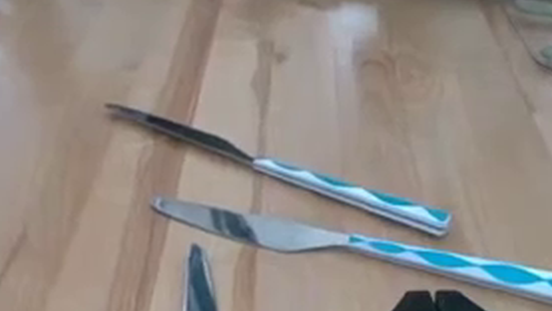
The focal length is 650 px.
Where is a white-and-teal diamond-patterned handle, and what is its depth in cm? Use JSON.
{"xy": [393, 208], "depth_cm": 36.0}
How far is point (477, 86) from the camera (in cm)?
48.6
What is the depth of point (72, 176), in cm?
36.1
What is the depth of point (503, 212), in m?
0.379
